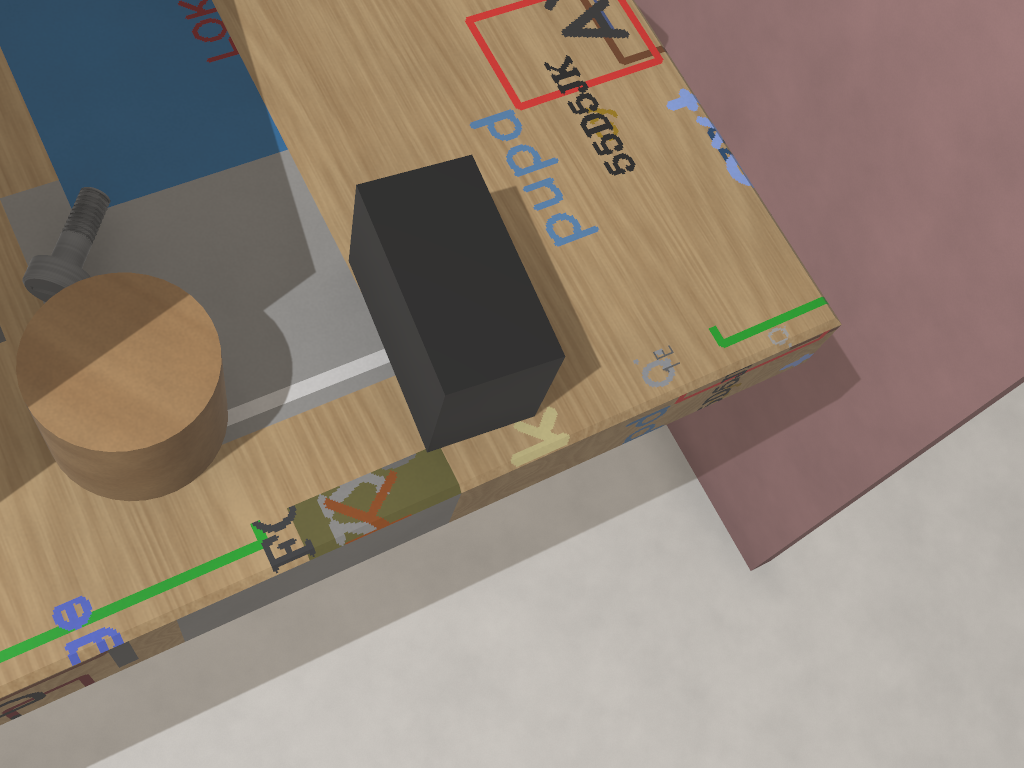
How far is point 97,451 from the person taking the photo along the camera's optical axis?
0.830 ft

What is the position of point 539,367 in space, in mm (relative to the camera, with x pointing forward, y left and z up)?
(276, -6, 4)

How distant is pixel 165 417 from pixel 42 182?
9.4 centimetres

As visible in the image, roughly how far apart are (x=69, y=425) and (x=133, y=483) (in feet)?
0.081

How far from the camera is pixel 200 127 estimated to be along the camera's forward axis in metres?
0.327

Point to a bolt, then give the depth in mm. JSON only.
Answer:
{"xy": [68, 247], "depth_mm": 294}

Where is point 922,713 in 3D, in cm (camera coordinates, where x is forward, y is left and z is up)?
(97.2, -33.2, -26.7)

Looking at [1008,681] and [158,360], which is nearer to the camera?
[158,360]

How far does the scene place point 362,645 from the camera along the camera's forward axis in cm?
91.7

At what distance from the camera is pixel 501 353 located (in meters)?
0.274

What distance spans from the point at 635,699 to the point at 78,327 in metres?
0.747

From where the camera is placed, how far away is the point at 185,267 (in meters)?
0.310

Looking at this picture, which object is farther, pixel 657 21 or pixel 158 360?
pixel 657 21

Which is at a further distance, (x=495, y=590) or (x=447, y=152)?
(x=495, y=590)

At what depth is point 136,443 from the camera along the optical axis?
0.255 meters

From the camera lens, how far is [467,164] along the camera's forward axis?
29.3 cm

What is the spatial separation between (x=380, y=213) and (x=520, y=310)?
0.040 m

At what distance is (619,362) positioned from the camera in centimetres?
32.1
